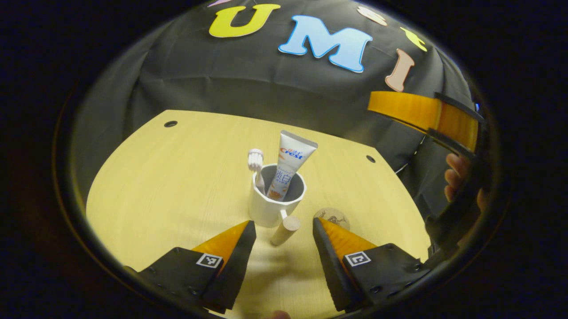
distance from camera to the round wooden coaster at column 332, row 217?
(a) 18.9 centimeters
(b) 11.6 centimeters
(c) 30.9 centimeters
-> (c) 30.9 centimeters
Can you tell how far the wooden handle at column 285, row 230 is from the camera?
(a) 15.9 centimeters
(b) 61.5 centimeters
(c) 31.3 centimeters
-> (a) 15.9 centimeters
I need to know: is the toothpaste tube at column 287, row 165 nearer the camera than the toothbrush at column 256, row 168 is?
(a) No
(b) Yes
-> (a) No
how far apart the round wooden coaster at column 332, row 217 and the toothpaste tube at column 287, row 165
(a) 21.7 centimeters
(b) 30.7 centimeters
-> (a) 21.7 centimeters
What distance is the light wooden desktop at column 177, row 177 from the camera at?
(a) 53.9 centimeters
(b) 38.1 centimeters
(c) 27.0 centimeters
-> (c) 27.0 centimeters
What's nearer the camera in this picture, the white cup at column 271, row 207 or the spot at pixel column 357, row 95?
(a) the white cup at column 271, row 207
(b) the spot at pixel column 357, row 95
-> (a) the white cup at column 271, row 207
